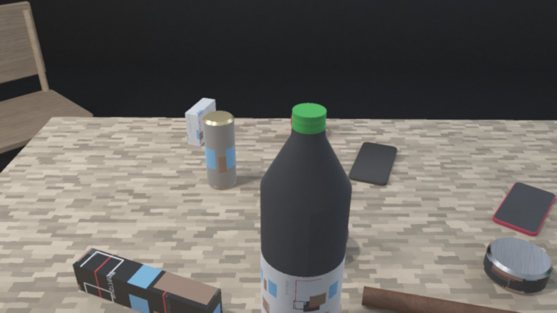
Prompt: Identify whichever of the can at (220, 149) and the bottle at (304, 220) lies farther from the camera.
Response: can

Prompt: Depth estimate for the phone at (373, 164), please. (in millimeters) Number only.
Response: 938

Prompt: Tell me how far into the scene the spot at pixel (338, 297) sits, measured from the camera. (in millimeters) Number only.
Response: 511

